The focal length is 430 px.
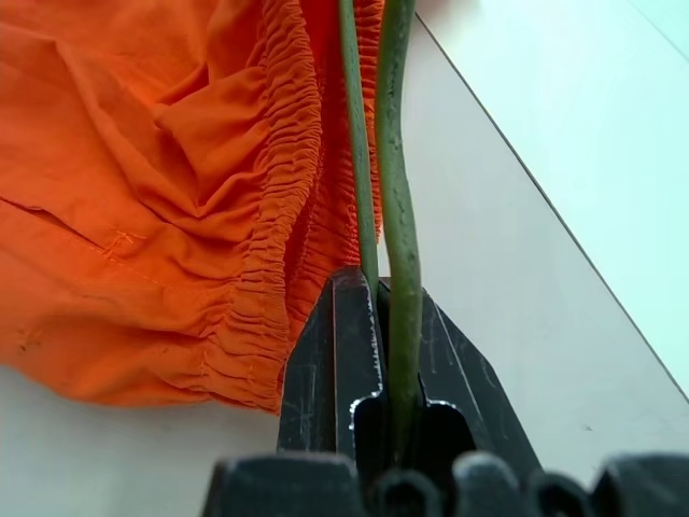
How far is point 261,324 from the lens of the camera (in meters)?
0.105

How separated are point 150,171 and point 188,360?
0.064 meters

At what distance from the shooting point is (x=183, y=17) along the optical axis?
17.1 centimetres

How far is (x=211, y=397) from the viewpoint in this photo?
0.106m

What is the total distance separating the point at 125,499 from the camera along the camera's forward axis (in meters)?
0.114

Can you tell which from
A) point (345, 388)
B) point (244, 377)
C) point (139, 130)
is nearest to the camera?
point (345, 388)

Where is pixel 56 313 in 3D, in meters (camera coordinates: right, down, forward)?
(-0.074, 0.015, 0.111)

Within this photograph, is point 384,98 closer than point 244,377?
Yes

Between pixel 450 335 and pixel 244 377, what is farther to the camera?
pixel 244 377

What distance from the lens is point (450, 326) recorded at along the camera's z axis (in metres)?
0.070

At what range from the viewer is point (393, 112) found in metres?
0.065

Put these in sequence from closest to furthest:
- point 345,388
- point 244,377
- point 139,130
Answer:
point 345,388 < point 244,377 < point 139,130

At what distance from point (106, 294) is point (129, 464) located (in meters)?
0.047

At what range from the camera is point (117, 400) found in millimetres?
109

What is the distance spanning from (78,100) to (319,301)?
0.134 m

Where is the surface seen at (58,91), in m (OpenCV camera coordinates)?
(-0.106, -0.063, 0.158)

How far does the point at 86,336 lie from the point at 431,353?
0.305 feet

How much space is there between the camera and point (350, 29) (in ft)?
0.313

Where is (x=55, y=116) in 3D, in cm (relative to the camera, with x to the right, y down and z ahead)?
(-10.3, -5.1, 15.3)

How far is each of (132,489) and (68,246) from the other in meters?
0.072

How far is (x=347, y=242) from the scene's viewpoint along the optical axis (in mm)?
112

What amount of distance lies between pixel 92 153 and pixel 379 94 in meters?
0.123
